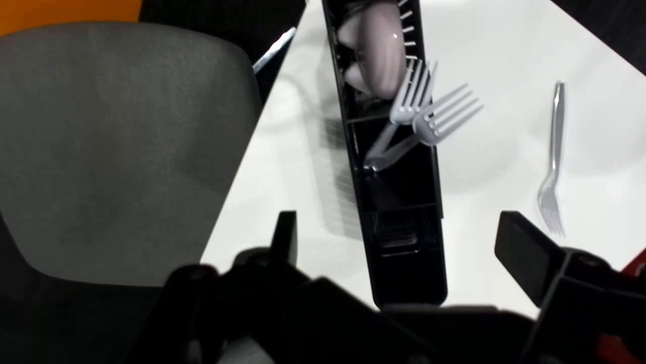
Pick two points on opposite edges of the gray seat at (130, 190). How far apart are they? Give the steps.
True span: about 50.1 cm
Edges: (130, 23), (130, 284)
Apparent span = 284 - 23 = 261 px
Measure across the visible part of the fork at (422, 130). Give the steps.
True span: about 2.4 cm
Edges: (413, 118), (433, 145)
Apparent span = sqrt((433 - 413)^2 + (145 - 118)^2) = 34 px
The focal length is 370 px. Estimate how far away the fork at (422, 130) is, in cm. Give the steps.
Depth = focal length * true span / apparent span = 370 * 2.4 / 34 = 26.1 cm
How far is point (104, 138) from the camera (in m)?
0.663
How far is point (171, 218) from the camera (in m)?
0.709
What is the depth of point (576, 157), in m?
0.387
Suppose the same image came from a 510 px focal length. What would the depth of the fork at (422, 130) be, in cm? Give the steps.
Depth = focal length * true span / apparent span = 510 * 2.4 / 34 = 36.0 cm
